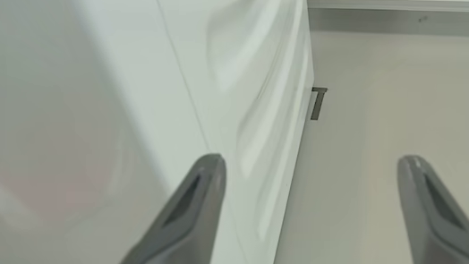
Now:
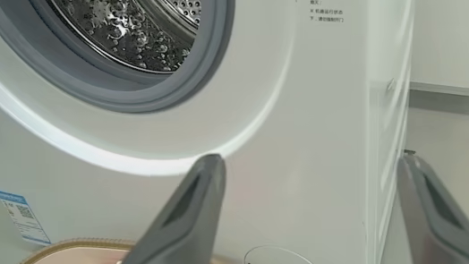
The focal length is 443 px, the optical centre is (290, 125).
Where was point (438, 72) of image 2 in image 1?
out of view
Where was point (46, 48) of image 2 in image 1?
out of view
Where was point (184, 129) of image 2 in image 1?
out of view
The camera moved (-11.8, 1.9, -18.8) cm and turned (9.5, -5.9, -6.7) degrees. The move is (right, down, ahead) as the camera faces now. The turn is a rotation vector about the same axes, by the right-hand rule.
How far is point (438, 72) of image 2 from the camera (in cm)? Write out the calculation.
Same point in image 1: out of view, so can't triangulate
Estimated depth ~ 94.2 cm
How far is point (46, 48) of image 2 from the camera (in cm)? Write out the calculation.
Same point in image 1: out of view, so can't triangulate
Estimated depth ~ 50.7 cm
